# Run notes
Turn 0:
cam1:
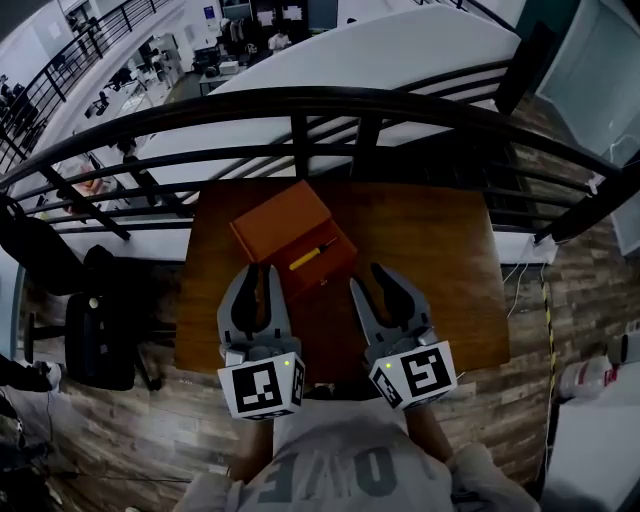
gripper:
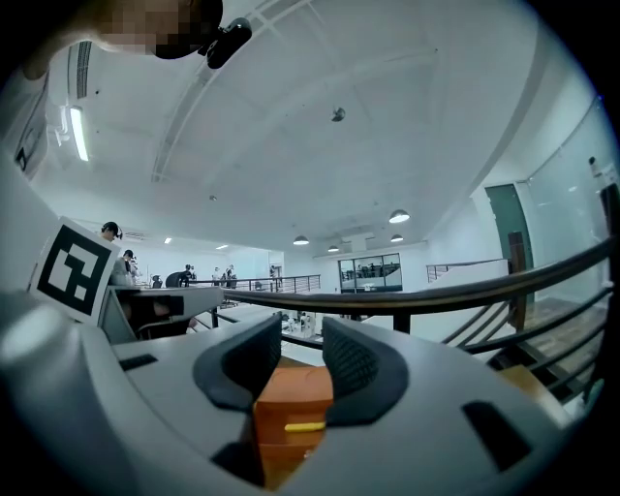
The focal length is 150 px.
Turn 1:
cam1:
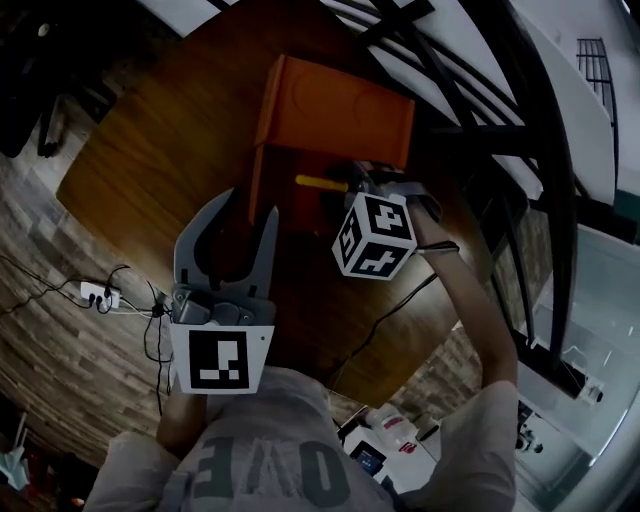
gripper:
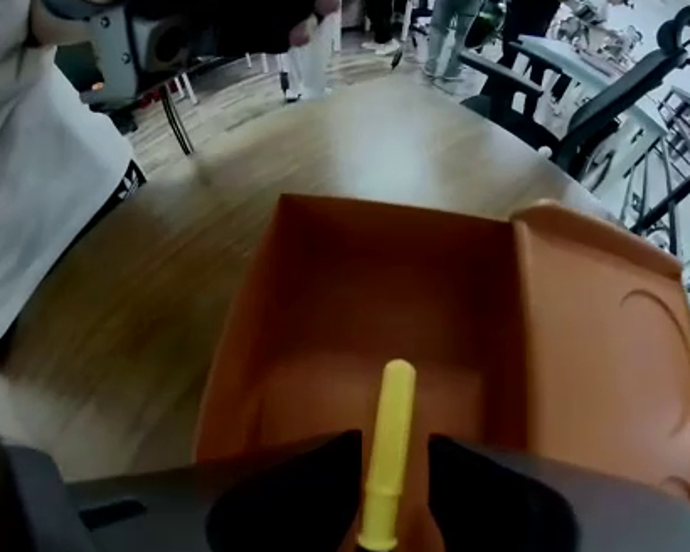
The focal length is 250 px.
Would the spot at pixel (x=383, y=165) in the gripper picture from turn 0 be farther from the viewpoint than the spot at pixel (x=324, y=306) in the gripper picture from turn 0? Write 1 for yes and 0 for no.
1
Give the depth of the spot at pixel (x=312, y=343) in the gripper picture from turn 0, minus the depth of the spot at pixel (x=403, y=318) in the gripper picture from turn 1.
1.5 feet
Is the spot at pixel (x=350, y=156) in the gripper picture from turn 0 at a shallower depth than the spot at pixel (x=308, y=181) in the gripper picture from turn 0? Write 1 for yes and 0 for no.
1
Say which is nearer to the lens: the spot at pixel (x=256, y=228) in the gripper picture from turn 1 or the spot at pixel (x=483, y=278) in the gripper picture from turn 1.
the spot at pixel (x=483, y=278) in the gripper picture from turn 1
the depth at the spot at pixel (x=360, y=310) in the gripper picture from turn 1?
about 0.5 feet
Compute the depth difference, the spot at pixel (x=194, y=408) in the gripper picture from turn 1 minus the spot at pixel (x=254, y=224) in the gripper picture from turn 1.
about -0.2 feet
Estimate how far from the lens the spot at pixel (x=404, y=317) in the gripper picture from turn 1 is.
about 0.5 feet
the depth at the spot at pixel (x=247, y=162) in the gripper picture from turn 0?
about 8.2 feet
